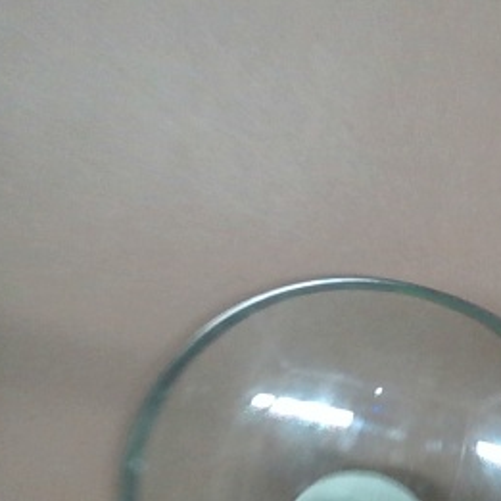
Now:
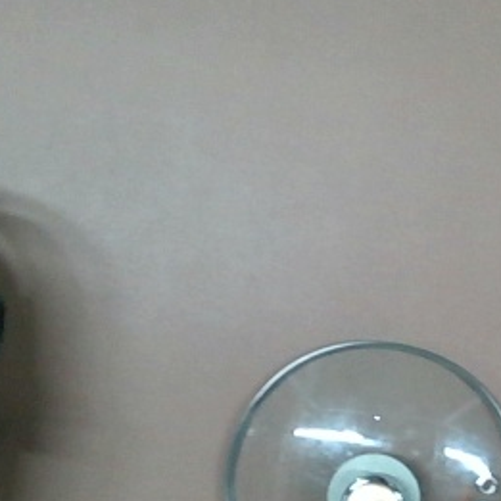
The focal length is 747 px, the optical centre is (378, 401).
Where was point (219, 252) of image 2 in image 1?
[129, 100]
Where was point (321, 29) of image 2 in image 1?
out of view
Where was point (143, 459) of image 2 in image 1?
out of view
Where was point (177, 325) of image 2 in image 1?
[54, 221]
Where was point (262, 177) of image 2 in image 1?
out of view
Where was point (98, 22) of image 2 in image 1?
out of view
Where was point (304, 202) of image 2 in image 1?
[279, 21]
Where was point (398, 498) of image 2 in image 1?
out of view
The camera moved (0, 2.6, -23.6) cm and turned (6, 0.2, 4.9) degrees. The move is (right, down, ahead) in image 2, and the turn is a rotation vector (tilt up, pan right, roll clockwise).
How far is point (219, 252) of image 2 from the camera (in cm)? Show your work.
Same point in image 1: (129, 100)
Lens distortion: small
Without the rotation = (129, 100) rotated by (-6, -0.2, -4.9) degrees = (114, 209)
Disparity in x = 114 - 219 = -105 px
Pixels from centre = 114 - 378 = -264 px
Depth = (focal length · move right - pixels from centre · move ahead) / disparity = (747 · 0 - (-264) · (-23.6)) / (-105) = (0 - 6230.4) / (-105) = -6230.4 / (-105) = 59.3 cm
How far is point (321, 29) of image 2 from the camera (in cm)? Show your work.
Same point in image 1: out of view, so can't triangulate
Estimated depth ≈ 57.0 cm
